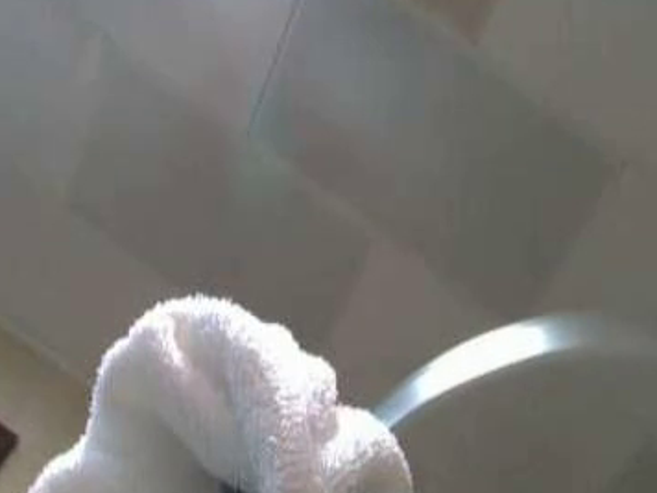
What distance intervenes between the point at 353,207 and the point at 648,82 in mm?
426

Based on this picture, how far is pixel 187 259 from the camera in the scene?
3.457 feet

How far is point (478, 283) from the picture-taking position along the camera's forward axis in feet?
3.265

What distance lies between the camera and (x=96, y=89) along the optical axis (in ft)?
3.251

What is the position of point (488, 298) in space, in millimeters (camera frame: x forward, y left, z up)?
(998, -251, -64)

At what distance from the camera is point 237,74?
37.77 inches

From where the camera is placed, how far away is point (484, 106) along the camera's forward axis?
0.912 meters

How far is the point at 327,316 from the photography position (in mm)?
1053

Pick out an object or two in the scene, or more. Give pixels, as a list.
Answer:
- towel (211, 418)

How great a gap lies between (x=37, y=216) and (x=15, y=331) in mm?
201

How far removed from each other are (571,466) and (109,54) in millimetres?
912

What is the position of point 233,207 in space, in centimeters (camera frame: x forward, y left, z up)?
(102.1, 16.6, 4.9)

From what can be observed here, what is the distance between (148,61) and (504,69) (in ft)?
1.799

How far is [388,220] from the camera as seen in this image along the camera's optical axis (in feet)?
3.239

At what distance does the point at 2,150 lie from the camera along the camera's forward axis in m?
1.030

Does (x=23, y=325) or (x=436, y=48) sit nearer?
(x=436, y=48)
